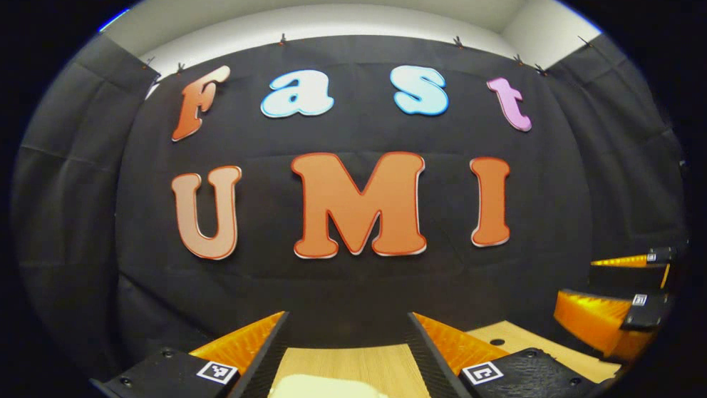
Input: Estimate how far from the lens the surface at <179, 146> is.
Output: Roughly 64.0 centimetres.
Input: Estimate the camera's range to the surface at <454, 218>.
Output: Roughly 63.7 centimetres.
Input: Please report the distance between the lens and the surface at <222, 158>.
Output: Roughly 63.4 centimetres.
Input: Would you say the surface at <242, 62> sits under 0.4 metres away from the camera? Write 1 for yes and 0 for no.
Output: 0
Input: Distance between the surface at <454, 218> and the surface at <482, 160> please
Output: Roughly 24.7 centimetres.
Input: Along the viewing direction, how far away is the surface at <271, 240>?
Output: Roughly 61.6 centimetres.
